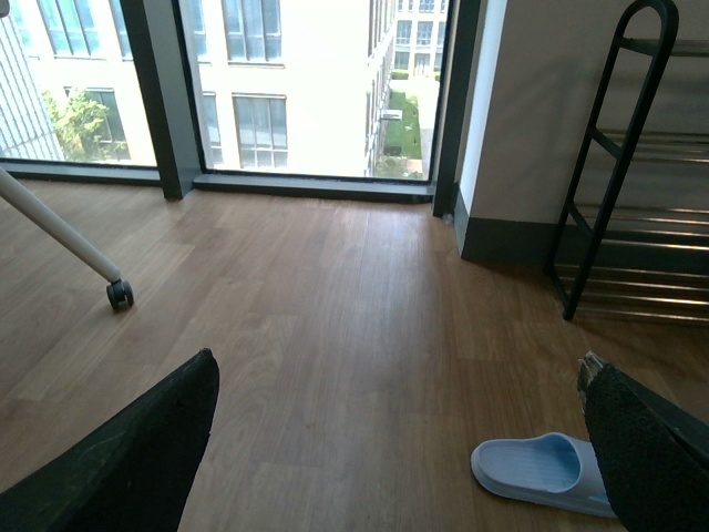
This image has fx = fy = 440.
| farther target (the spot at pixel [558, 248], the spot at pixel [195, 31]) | The spot at pixel [195, 31]. |
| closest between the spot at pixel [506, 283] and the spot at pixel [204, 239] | The spot at pixel [506, 283]. |
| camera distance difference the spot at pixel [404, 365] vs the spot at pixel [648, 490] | 69.9 cm. |
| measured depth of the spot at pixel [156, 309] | 90.7 cm. |
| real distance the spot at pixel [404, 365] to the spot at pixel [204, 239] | 68.2 cm. |
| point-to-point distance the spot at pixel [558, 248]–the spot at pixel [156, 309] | 91.8 cm. |
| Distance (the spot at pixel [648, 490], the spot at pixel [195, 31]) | 165.1 cm. |
